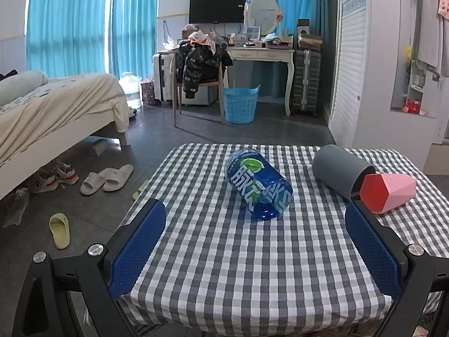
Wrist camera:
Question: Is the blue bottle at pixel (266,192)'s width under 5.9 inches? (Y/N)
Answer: Y

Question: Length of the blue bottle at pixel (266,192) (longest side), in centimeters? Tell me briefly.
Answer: End to end, the blue bottle at pixel (266,192) spans about 11.8 centimeters.

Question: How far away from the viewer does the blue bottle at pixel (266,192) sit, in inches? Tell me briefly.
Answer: The blue bottle at pixel (266,192) has a depth from the camera of 11.5 inches.

